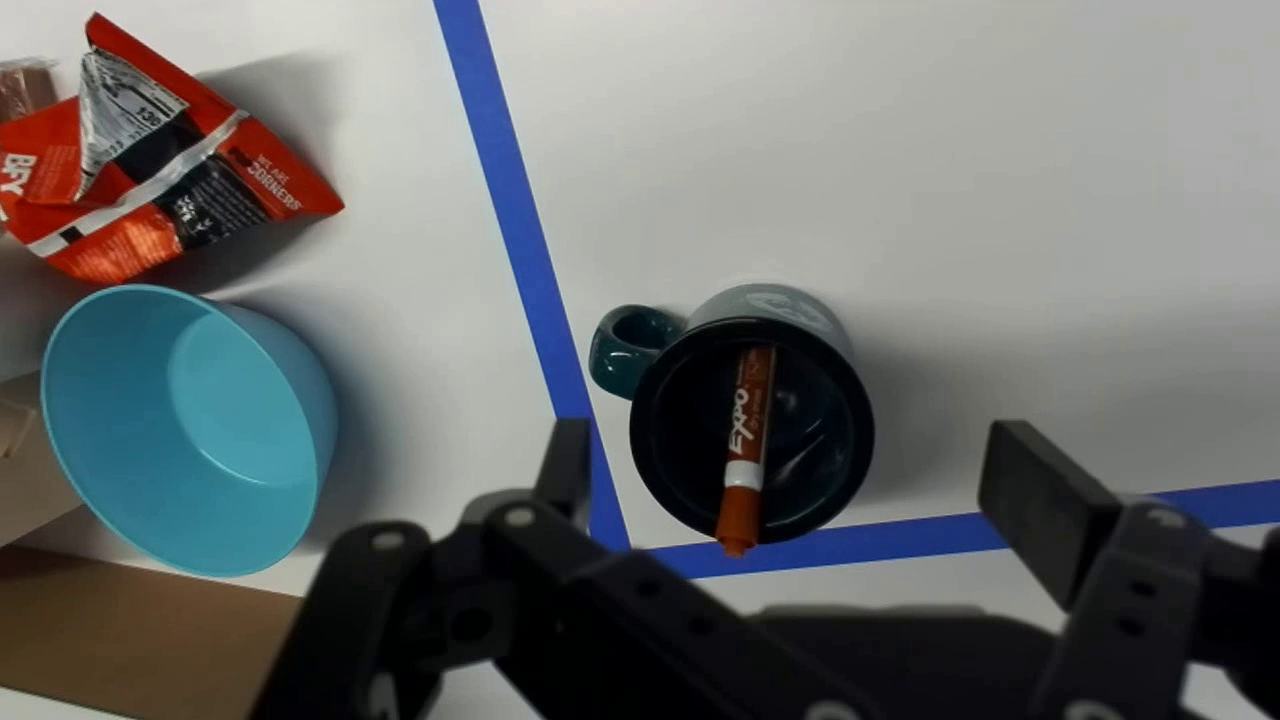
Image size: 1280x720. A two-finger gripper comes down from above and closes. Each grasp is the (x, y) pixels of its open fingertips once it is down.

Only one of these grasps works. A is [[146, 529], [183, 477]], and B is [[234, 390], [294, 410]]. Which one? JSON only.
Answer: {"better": "A", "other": "misses"}

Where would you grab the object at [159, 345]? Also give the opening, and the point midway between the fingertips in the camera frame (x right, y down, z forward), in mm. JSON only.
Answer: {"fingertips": [[302, 452], [363, 473]], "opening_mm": 39, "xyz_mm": [-181, 58, 428]}

